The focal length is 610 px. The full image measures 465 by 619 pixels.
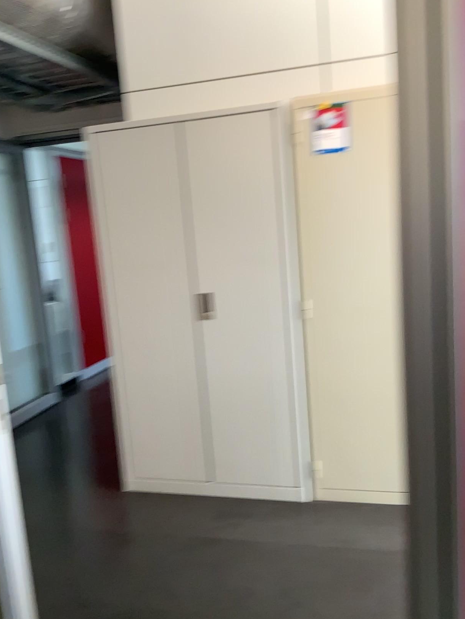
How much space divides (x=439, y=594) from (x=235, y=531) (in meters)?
1.68

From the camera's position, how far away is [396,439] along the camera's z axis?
285 cm

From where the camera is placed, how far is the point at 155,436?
3.17 meters

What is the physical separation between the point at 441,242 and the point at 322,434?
202 centimetres

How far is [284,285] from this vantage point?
112 inches

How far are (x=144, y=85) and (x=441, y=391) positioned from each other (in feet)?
9.38

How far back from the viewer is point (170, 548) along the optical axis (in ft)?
8.58

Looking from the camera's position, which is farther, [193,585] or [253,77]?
[253,77]

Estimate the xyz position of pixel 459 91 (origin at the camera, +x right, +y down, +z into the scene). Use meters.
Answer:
(0.38, -0.37, 1.04)

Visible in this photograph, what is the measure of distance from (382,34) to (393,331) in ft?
4.80

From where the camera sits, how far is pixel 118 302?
3.09 m

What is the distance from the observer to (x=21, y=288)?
494 cm

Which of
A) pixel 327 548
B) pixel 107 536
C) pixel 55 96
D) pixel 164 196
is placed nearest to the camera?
pixel 327 548

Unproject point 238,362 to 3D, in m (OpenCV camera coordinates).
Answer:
(0.03, 0.26, 2.97)

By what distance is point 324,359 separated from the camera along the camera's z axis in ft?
9.45

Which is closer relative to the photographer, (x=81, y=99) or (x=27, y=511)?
(x=27, y=511)

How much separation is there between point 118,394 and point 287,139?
59.9 inches

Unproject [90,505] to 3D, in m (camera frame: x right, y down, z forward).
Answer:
(-0.73, 1.00, 3.09)

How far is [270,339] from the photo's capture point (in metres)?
2.91

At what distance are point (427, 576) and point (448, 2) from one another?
102cm

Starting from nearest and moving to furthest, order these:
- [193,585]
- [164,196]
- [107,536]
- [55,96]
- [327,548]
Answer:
[193,585], [327,548], [107,536], [164,196], [55,96]

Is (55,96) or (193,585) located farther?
(55,96)

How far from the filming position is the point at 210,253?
2926 millimetres
